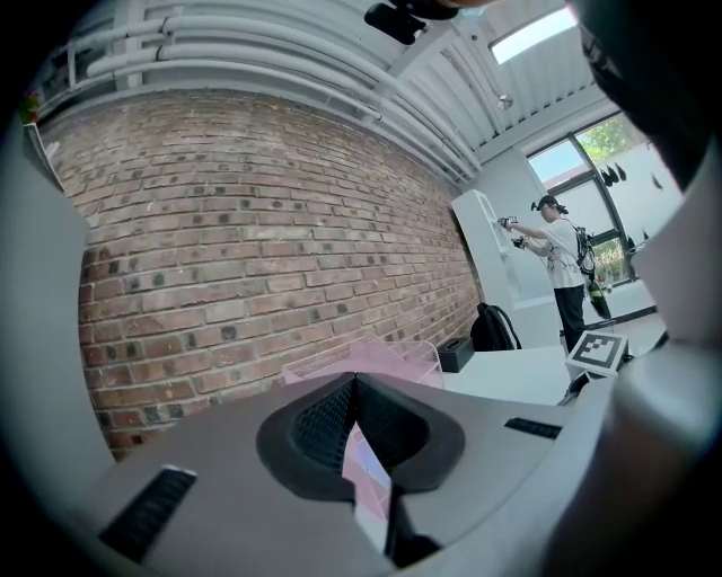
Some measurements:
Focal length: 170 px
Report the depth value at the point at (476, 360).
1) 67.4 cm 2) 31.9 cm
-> 1) 67.4 cm
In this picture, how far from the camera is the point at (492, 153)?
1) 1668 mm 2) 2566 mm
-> 1) 1668 mm
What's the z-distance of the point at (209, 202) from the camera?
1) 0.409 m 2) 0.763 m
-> 1) 0.409 m
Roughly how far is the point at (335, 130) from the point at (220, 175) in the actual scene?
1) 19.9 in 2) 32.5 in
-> 2) 32.5 in
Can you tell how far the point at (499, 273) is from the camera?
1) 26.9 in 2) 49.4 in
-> 2) 49.4 in
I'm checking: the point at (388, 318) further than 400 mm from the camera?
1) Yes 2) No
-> 1) Yes
